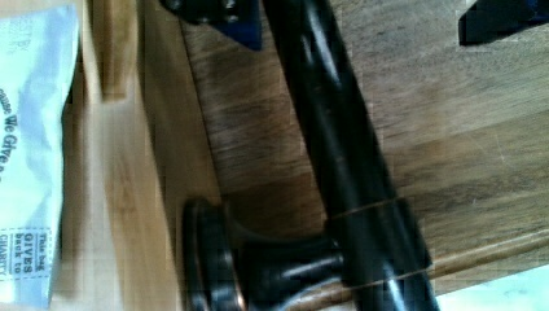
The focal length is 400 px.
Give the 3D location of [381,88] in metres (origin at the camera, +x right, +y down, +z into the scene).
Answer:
(0.049, -0.030, 0.196)

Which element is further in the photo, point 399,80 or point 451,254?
point 399,80

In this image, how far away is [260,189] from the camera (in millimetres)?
185

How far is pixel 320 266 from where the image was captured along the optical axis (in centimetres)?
12.5

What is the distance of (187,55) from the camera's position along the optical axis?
18.8cm

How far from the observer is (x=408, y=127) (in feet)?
0.62

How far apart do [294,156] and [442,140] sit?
2.73 inches

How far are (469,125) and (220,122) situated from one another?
0.388 feet

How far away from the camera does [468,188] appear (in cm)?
18.1

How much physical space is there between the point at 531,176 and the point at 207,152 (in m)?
0.15

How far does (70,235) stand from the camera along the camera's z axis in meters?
0.18

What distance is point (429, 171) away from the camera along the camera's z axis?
0.18 metres

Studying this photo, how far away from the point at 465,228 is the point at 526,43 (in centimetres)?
9.9

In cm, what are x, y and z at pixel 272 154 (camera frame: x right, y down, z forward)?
(-0.4, 0.2, 18.9)

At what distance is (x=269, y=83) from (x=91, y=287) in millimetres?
123

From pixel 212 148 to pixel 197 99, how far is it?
24 mm

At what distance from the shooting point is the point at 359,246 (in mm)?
123

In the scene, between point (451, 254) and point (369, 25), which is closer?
point (451, 254)

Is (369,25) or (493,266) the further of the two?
(369,25)

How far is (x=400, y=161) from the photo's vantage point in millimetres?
186

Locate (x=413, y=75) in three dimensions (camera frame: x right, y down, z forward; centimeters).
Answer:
(6.5, -3.7, 19.7)
